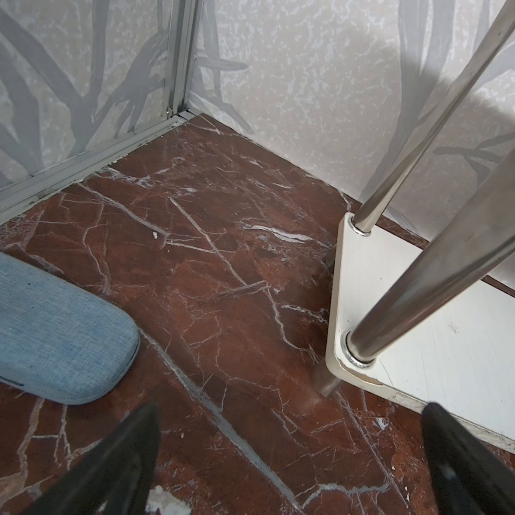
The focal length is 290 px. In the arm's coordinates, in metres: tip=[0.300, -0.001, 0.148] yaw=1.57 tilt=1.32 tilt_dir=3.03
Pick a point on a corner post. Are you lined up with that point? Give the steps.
Corner post: pixel (462, 223)
Going straight down, the gripper lands at: (199, 505)
Error right in the picture ≈ 0.077 m
Error up in the picture ≈ 0.085 m
Picture right, in the arm's axes = (cos(yaw), sin(yaw)) = (cos(1.57), sin(1.57)) = (0.001, 1.000)
Picture up, in the arm's axes = (-sin(yaw), cos(yaw)) = (-1.000, 0.001)
Move = error right × picture right + error up × picture up = 0.077 × (0.001, 1.000) + 0.085 × (-1.000, 0.001) = (-0.085, 0.077) m
Goal = tip + move = (0.300, -0.001) + (-0.085, 0.077) = (0.215, 0.076) m
Distance to move = √((-0.085)² + 0.077²) = 0.115 m
Lined up (within 0.02 m)? 0.115 ≥ 0.02, so no
